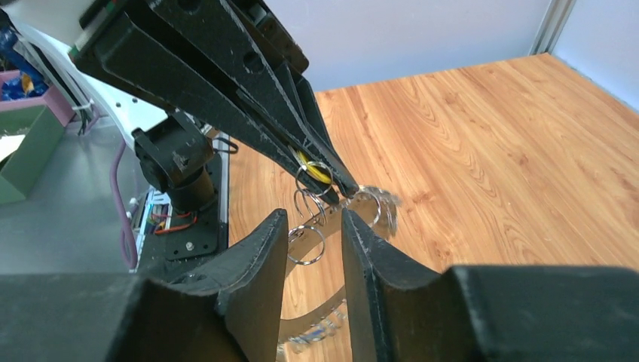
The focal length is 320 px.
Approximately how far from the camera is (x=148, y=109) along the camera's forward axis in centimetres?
38.3

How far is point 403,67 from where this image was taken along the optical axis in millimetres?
728

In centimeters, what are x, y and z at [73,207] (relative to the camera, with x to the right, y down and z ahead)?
(-39.1, 4.6, 51.5)

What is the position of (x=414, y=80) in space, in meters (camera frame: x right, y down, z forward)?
(0.207, -0.209, 0.684)

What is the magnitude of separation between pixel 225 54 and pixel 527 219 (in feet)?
1.485

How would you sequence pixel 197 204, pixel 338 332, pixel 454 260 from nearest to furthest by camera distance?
pixel 338 332 < pixel 454 260 < pixel 197 204

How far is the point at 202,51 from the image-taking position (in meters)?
0.127

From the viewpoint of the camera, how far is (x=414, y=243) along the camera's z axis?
42.2 centimetres

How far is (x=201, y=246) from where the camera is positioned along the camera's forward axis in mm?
437

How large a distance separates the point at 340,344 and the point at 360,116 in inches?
15.86

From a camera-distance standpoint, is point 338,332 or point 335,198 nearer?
point 335,198

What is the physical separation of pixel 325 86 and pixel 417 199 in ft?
1.233

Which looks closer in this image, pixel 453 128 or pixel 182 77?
pixel 182 77

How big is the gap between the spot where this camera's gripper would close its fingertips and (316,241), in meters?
0.024

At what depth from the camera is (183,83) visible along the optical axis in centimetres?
13.3

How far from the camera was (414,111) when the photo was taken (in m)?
0.611

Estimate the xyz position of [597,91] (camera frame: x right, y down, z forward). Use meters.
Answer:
(0.530, -0.164, 0.602)

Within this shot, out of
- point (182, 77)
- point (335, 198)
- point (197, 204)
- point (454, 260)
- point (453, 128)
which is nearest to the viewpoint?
point (182, 77)

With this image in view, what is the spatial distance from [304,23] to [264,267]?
24.90 inches

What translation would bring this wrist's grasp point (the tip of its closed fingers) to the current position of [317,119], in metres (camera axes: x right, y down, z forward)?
(0.007, -0.052, 0.037)

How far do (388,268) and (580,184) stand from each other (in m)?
0.528

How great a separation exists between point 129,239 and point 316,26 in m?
0.503

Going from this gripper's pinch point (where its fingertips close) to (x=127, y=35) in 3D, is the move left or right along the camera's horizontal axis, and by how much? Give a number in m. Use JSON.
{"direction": "left", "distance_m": 0.061}

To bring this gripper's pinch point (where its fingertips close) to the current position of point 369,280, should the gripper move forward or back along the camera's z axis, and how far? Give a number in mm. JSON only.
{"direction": "back", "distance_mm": 74}

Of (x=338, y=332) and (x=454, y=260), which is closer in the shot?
(x=338, y=332)

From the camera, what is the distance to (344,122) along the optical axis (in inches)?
23.86

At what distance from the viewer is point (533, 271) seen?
0.035m
